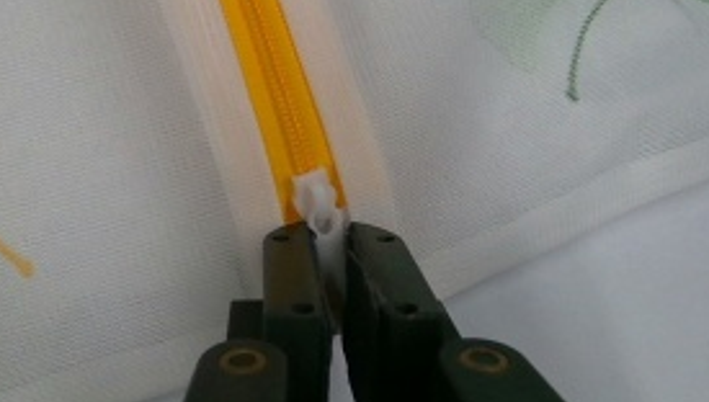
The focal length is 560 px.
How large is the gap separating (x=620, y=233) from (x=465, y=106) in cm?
5.1

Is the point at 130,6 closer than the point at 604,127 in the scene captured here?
Yes

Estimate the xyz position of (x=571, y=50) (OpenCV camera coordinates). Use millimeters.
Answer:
(51, -36, 145)

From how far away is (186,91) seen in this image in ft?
0.332

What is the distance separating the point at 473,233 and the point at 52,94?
0.095 meters

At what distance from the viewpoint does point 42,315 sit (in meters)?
0.104

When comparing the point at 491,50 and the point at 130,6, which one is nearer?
the point at 130,6

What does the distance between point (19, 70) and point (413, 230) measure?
0.086 m

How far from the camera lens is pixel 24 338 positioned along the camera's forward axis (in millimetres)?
105

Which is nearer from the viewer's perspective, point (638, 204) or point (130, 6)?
point (130, 6)

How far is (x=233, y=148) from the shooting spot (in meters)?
0.103

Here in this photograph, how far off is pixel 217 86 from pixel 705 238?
0.426ft

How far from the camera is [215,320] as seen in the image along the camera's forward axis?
104 millimetres

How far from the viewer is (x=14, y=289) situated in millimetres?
105

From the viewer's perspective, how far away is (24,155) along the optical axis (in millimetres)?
93

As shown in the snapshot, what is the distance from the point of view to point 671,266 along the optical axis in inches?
6.00

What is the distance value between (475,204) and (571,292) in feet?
0.107

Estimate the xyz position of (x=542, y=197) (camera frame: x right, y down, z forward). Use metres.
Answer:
(0.044, -0.001, 0.142)

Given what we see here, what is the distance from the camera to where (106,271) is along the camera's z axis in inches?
3.76

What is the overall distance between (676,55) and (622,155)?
0.029 metres

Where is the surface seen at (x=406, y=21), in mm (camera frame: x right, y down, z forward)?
(11, -41, 135)
